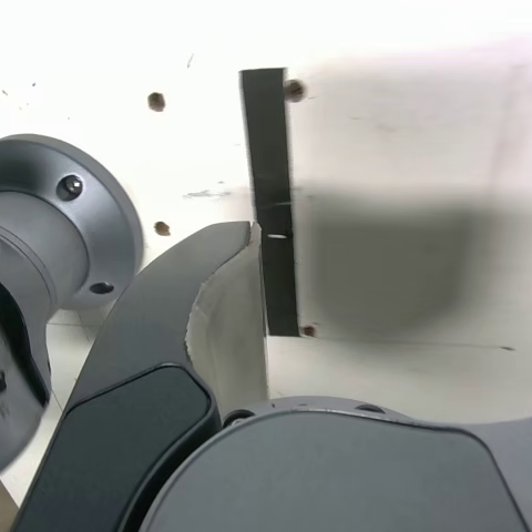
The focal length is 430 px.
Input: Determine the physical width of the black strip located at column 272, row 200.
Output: 18 millimetres
